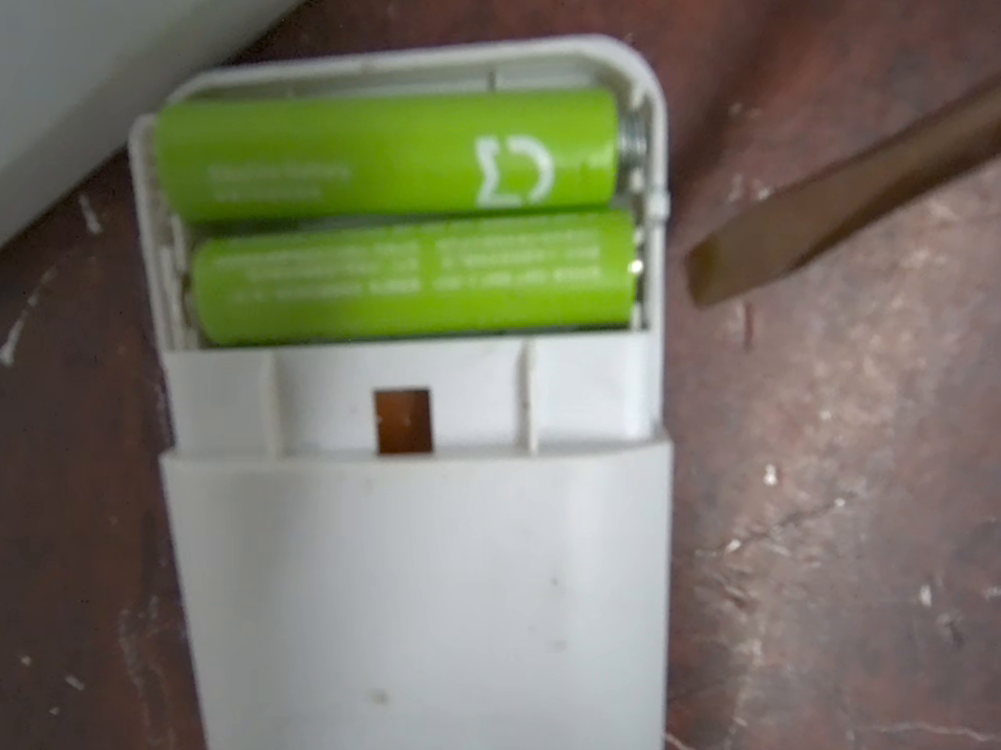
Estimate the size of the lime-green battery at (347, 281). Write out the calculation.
Real size ≈ 4.3 cm
Edges: (190, 290), (639, 267)
Size in pixels = √((639 - 190)² + (290 - 267)²) = 450 px
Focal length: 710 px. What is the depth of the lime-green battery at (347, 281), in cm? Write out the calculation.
Distance from the camera = focal length · real size / size in pixels = 710 · 4.3 / 450 = 6.8 cm
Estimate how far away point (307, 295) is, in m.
0.067
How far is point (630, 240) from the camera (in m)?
0.065
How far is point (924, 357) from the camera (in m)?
0.079
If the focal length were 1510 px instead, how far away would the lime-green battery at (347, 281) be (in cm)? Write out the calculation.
Distance from the camera = focal length · real size / size in pixels = 1510 · 4.3 / 450 = 14.4 cm
